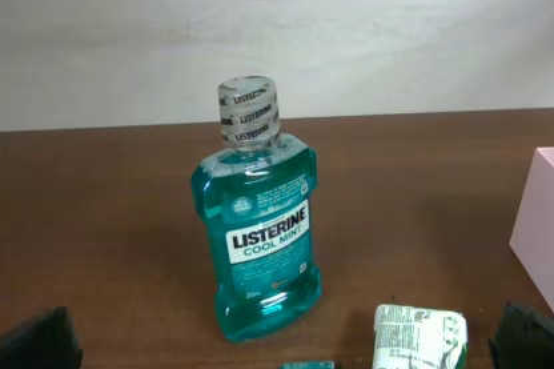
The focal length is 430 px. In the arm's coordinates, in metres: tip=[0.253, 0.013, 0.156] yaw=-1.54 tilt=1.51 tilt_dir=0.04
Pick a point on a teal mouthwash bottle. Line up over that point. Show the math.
Teal mouthwash bottle: pixel (256, 229)
Where the gripper would land: below the image
Offset right in the image: about -0.023 m
Offset up in the image: about 0.136 m
Image right, in the arm's axes = (cos(yaw), sin(yaw)) = (cos(-1.54), sin(-1.54)) = (0.031, -1.000)
Image up, in the arm's axes = (-sin(yaw), cos(yaw)) = (1.000, 0.031)
Move = offset right * image right + offset up * image up = -0.023 * (0.031, -1.000) + 0.136 * (1.000, 0.031) = (0.135, 0.027) m
New position = tip + move = (0.253, 0.013) + (0.135, 0.027) = (0.388, 0.040) m
Distance to move = sqrt(0.135^2 + 0.027^2) = 0.138 m
Lined up before the move (within 0.02 m)? 0.138 >= 0.02, so no
